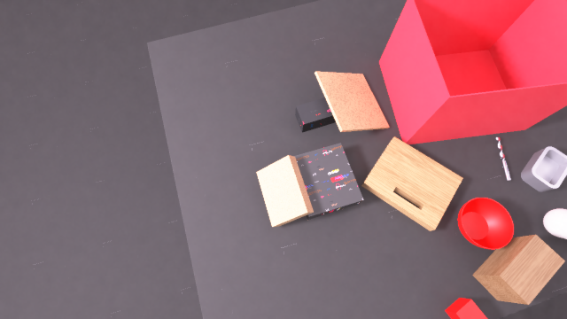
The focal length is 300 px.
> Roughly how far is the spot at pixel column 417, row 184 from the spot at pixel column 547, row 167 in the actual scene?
Approx. 10.4 inches
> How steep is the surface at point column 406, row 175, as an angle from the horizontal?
Approx. 0°
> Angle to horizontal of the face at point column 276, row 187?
Approx. 34°
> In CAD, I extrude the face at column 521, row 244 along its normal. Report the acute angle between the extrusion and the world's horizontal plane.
Approx. 1°
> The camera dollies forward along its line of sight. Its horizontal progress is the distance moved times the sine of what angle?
Approx. 20°
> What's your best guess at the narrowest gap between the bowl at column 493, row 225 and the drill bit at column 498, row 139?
Approx. 3.1 inches
